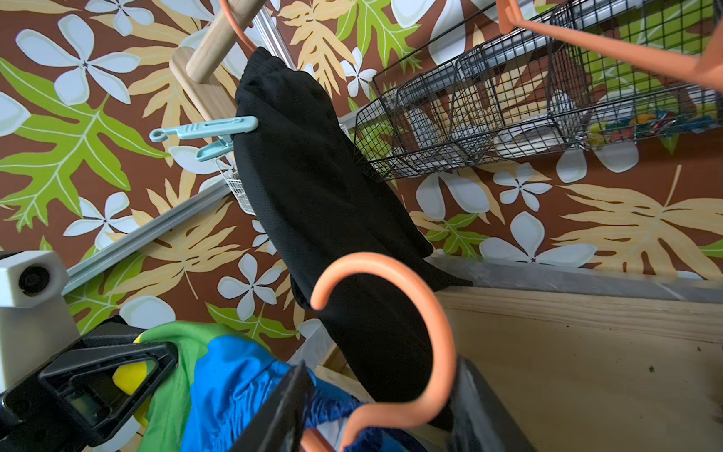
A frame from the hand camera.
How far does the spot at pixel (704, 442) lie from the point of view of this shot? Answer in centimeters. Answer in JSON.
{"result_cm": 27.1}
farther from camera: the spot at pixel (142, 63) or the spot at pixel (70, 354)? Answer in JSON.
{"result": "spot at pixel (142, 63)"}
how far is it the spot at pixel (293, 426) to the spot at pixel (142, 63)
Answer in centimeters. Answer in JSON.
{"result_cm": 72.6}
Relative to the camera, is the spot at pixel (293, 426) farther off than the spot at pixel (121, 206)? Answer in JSON.
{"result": false}
What's the z-distance of the spot at pixel (515, 141) from the camera? Answer in centimeters. Answer in JSON.
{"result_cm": 35.2}
Estimate the distance that separates the spot at pixel (70, 354) and the spot at pixel (97, 180). Answer in centimeters. Answer in JSON.
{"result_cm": 44.1}
Please tell me the depth of the spot at pixel (97, 180) as seen from the camera. Answer in centimeters. Answer in JSON.
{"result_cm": 52.0}
